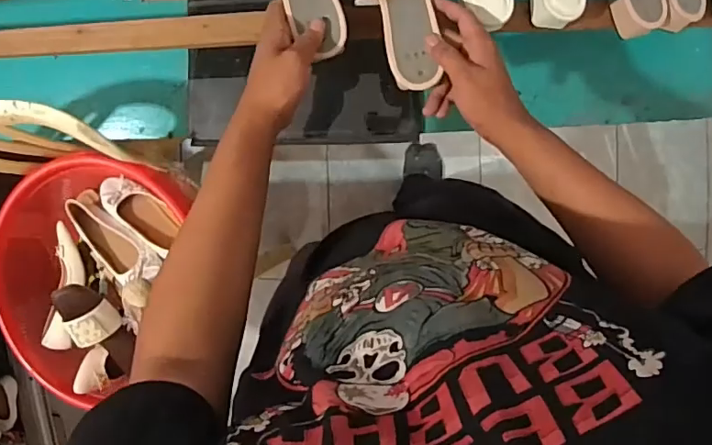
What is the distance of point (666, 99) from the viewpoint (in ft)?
2.67

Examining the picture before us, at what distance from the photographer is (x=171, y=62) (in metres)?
0.82

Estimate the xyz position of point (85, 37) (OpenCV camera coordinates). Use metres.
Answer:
(-0.349, -0.225, 0.639)

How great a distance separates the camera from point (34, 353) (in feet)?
3.00

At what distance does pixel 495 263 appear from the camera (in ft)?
1.24

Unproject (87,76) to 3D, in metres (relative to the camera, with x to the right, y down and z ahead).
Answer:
(-0.432, -0.218, 0.811)

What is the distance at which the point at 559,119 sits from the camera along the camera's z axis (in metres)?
0.85

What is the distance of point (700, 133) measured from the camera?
4.571ft

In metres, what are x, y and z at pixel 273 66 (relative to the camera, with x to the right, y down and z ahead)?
(-0.076, -0.144, 0.507)

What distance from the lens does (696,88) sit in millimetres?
801

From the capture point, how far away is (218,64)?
869 millimetres

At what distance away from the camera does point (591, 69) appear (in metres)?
0.81

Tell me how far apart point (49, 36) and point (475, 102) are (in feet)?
1.80
